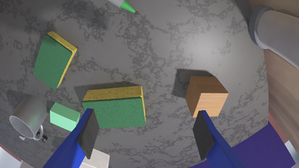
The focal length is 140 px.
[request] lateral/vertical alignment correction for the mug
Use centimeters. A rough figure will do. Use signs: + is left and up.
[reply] (27, -10)
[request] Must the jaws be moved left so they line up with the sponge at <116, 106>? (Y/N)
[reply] Y
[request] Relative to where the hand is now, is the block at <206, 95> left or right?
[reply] right
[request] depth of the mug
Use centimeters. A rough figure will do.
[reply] 23
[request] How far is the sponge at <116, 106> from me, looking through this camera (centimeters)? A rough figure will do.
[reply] 24
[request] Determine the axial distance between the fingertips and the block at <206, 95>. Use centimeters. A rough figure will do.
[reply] 10
